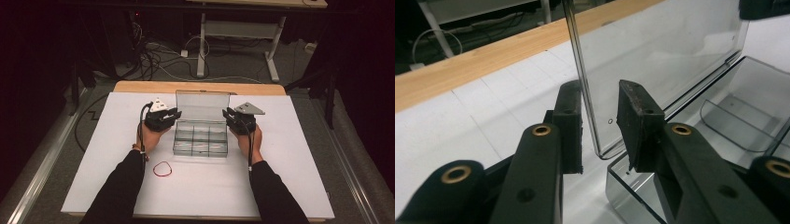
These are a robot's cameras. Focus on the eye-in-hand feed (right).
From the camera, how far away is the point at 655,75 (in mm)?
131

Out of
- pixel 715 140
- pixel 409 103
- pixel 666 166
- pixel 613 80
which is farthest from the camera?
pixel 409 103

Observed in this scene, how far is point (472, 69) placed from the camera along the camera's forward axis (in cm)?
27.6

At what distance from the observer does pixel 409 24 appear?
114.7 cm

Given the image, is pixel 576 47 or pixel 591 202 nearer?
pixel 576 47

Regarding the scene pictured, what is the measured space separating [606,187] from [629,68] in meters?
0.075

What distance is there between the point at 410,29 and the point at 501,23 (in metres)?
0.711

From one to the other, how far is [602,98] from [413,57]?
5.282ft

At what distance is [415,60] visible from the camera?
1266mm

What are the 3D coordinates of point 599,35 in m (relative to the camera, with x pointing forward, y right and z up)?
(0.091, 0.003, 0.033)

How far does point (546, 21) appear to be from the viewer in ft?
5.346

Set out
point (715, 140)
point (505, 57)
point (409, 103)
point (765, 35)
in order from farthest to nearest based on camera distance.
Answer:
point (765, 35) > point (505, 57) > point (409, 103) > point (715, 140)

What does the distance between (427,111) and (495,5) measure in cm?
146.8

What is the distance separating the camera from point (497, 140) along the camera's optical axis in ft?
0.594

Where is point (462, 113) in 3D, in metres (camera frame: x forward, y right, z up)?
(0.199, -0.124, -0.001)

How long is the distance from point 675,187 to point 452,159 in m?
0.169

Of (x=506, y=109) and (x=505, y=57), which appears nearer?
(x=506, y=109)

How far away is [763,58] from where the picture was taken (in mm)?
284

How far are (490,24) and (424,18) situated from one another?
62.7 centimetres

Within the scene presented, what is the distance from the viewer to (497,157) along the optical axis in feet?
0.555

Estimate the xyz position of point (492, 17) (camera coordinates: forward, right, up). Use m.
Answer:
(1.739, -0.822, 0.782)

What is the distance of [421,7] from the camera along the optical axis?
1123mm

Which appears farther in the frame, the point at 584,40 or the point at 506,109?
the point at 506,109
